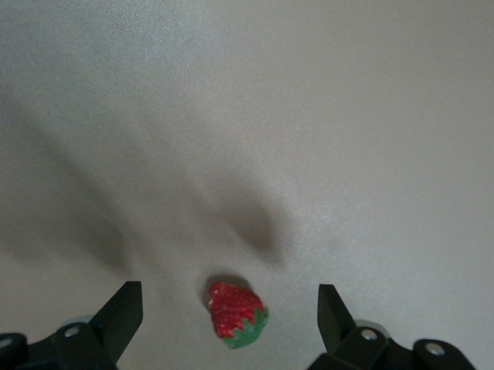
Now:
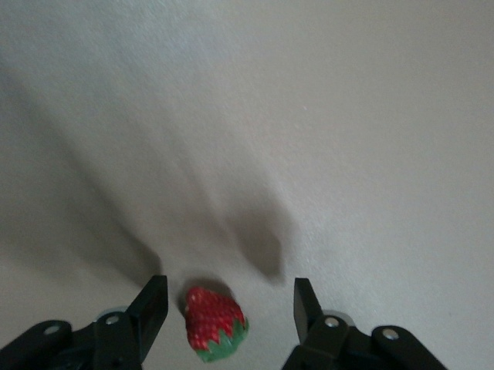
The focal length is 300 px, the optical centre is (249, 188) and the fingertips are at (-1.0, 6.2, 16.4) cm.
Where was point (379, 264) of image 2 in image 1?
[385, 249]
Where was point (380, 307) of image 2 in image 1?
[388, 290]
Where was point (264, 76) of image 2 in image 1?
[260, 82]
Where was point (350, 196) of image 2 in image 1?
[352, 188]
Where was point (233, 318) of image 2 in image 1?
[254, 307]
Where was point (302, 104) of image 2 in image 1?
[300, 106]
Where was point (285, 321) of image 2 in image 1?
[301, 308]
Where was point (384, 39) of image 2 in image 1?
[371, 41]
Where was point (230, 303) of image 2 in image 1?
[250, 294]
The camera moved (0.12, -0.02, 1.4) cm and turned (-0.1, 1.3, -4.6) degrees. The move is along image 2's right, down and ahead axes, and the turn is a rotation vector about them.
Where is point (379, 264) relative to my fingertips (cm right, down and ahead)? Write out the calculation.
Match in image 1: (385, 249)
Lens distortion: small
With the camera's turn undone = (385, 249) rotated by (0.1, -1.3, 4.6) degrees = (372, 258)
Shift in x = 372 - 379 = -7 px, too small to triangulate
Estimated depth ≈ 17.0 cm
Right of the camera = (x - centre x) × depth / focal length = (379 - 249) × 17.0 / 300 = 7.4 cm
Down from the camera = (y - centre y) × depth / focal length = (264 - 188) × 17.0 / 300 = 4.3 cm
From the fingertips = (right, down, depth) - fingertips = (7.4, 4.3, 17.0) - (-1.0, 6.2, 16.4) = (8.4, -1.9, 0.6) cm
Between the fingers? no
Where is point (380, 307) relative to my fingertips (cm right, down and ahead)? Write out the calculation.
Match in image 1: (388, 290)
Lens distortion: small
With the camera's turn undone = (388, 290) rotated by (0.1, -1.3, 4.6) degrees = (371, 299)
Shift in x = 371 - 380 = -9 px, too small to triangulate
Estimated depth ≈ 17.5 cm
Right of the camera ≈ 7.7 cm
Down from the camera ≈ 7.1 cm
From the fingertips = (right, down, depth) - fingertips = (7.7, 7.1, 17.5) - (-1.0, 6.2, 16.4) = (8.7, 0.9, 1.1) cm
Between the fingers? no
